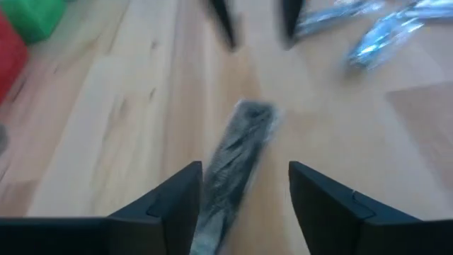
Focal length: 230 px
Operator: I need to know whether the red tray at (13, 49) is less than 0.7 metres from the hand's fingertips. True or false?
Robot: True
